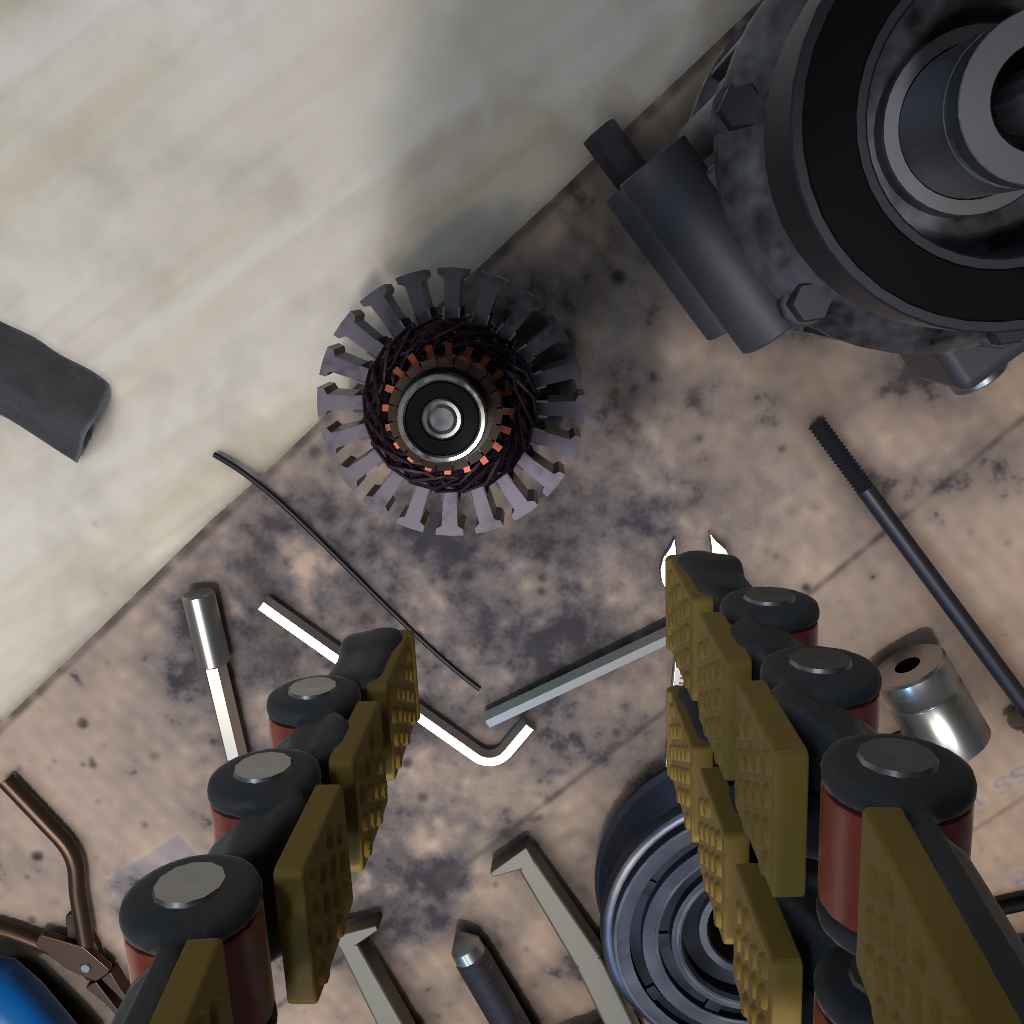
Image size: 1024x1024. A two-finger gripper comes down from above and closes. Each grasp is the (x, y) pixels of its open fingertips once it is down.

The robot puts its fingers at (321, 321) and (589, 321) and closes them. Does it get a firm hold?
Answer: Yes

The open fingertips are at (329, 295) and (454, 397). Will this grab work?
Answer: No

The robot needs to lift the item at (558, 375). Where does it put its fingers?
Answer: [[371, 268], [406, 530]]

